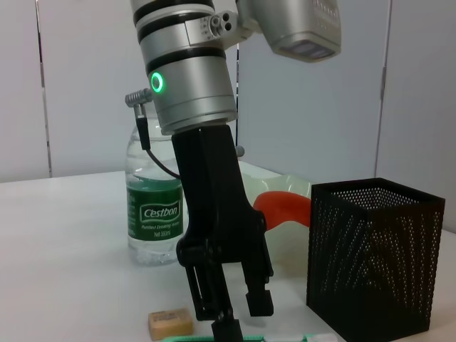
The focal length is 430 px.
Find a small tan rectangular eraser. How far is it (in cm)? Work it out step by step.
Position in the image: (169, 323)
Endpoints: (149, 327), (192, 320)
Span in pixels = √((192 − 149)² + (327 − 320)²) = 44 px
Physical span ≈ 3.2 cm
Distance = focal length × physical span ÷ span in pixels = 430 × 3.2 ÷ 44 = 31.3 cm
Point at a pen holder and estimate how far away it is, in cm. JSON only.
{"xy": [375, 228], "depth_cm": 29.6}
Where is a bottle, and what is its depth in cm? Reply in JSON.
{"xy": [157, 213], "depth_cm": 43.9}
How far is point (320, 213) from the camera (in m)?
0.344
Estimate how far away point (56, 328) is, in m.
0.341
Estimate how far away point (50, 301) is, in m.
0.381
